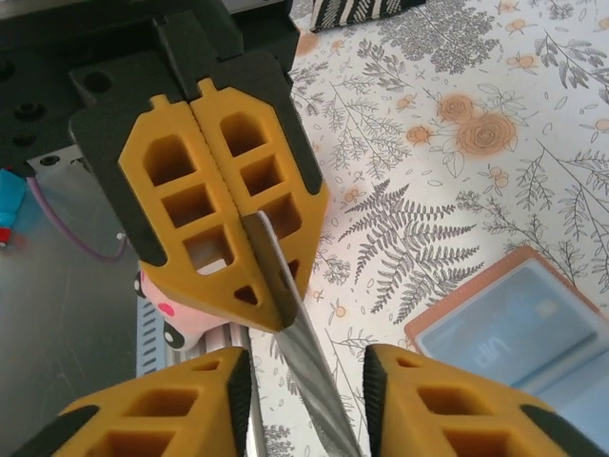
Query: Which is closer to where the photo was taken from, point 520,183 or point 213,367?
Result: point 213,367
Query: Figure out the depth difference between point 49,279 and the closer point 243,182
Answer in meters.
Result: 0.44
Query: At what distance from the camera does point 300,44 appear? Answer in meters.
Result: 0.49
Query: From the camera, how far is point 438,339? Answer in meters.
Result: 0.25
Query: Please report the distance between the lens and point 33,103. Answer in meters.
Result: 0.09
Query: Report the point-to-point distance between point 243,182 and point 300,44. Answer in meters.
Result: 0.46
